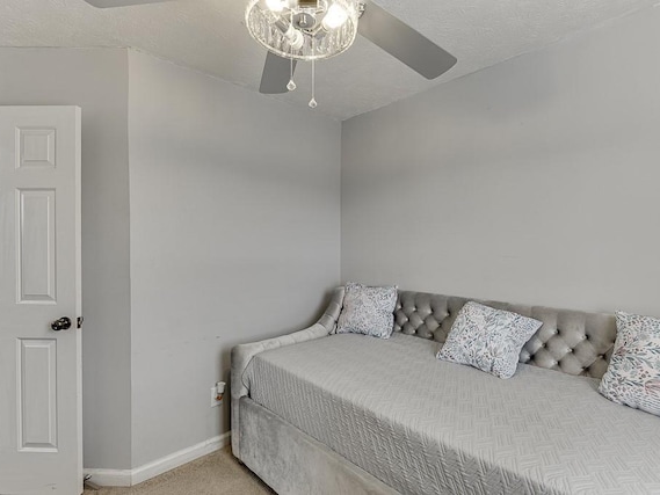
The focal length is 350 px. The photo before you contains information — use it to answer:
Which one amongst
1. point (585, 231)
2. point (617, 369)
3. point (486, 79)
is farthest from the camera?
point (486, 79)

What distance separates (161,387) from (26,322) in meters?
0.79

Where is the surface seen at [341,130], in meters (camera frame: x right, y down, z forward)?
(0.11, -1.09, 3.22)

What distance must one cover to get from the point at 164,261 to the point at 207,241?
0.30 metres

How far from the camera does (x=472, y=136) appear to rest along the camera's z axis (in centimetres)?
234

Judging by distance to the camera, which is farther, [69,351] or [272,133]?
[272,133]

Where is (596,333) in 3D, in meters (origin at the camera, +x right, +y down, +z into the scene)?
(1.37, 0.44, 1.79)

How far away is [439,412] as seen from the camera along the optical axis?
1.43 meters

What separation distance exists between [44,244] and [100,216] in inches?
11.6

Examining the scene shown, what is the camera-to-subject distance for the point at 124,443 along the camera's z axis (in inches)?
76.8

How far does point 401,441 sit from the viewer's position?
136 cm

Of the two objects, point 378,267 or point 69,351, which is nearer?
point 69,351

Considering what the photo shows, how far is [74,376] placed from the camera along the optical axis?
1.79 meters

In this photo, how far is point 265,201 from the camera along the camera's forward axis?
261cm

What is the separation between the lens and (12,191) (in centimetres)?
176

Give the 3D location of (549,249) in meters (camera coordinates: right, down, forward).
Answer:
(1.27, 0.01, 2.02)

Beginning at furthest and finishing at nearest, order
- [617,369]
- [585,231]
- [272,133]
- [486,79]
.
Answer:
[272,133] → [486,79] → [585,231] → [617,369]

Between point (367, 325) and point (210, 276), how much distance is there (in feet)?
3.83

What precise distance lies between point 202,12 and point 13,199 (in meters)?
1.36

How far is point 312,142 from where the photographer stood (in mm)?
2979

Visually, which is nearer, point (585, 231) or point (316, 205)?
point (585, 231)

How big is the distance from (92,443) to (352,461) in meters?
1.52

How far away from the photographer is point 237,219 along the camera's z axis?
245cm
